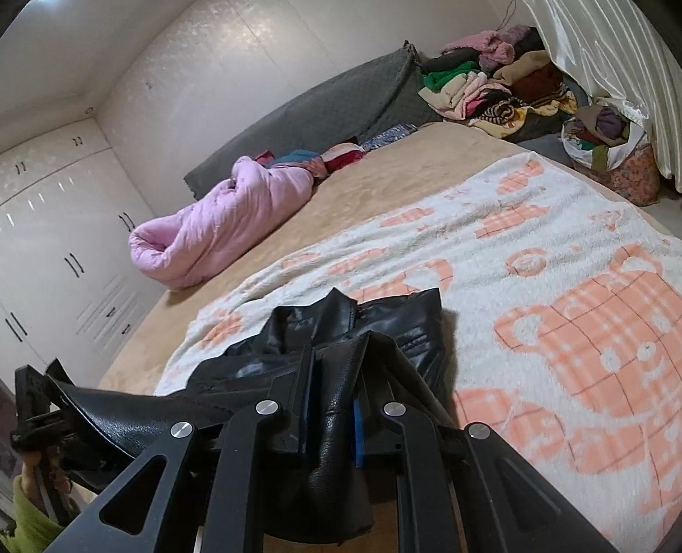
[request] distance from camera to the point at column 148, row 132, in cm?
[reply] 200.5 cm
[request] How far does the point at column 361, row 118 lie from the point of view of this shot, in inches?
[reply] 68.5 in
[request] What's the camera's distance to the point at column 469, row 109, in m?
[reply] 1.191 m
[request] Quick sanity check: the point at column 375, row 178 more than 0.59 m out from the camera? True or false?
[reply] true
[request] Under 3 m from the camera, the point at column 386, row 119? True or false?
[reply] true
